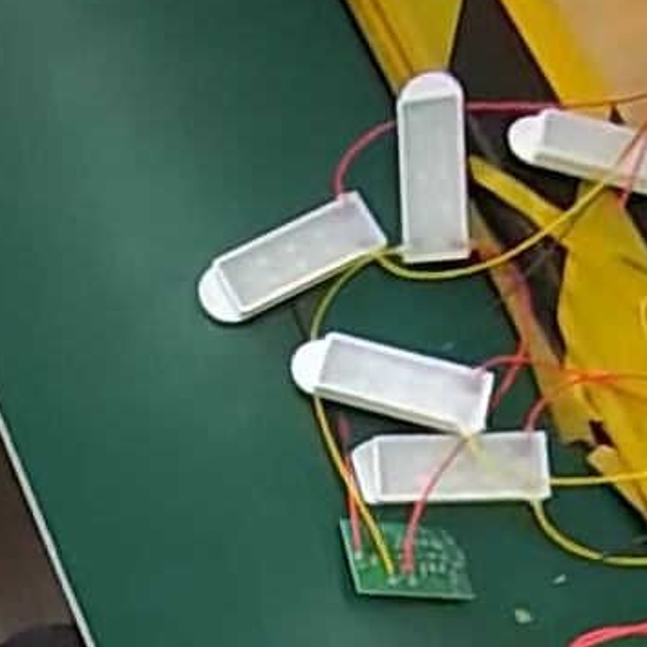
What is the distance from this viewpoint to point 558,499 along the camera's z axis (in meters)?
0.356

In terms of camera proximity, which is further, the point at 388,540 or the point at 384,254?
the point at 384,254

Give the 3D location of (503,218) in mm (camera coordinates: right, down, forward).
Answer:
(55, -32, 377)

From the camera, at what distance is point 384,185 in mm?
381

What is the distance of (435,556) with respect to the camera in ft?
1.123

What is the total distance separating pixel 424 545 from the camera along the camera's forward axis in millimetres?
344

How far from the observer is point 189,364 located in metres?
0.369

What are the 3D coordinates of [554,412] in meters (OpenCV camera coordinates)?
(0.068, 0.027, 0.363)

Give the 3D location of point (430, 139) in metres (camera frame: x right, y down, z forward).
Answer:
(0.032, -0.056, 0.378)

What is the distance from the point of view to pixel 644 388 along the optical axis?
354 mm

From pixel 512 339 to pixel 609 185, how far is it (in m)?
0.052

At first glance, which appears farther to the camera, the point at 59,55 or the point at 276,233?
the point at 59,55

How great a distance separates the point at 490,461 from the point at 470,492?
0.44 inches

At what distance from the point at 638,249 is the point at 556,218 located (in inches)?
1.00

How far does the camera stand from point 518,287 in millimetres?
365

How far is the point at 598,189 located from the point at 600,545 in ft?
0.340

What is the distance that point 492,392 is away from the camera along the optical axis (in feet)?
1.186

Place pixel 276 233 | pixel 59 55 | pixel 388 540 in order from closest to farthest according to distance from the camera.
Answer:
pixel 388 540 → pixel 276 233 → pixel 59 55

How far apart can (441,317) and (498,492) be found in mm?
55

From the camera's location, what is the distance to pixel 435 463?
354 mm

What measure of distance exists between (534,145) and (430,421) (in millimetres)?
89

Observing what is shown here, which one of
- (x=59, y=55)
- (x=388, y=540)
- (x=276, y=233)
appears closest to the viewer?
(x=388, y=540)

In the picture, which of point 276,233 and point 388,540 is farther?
point 276,233
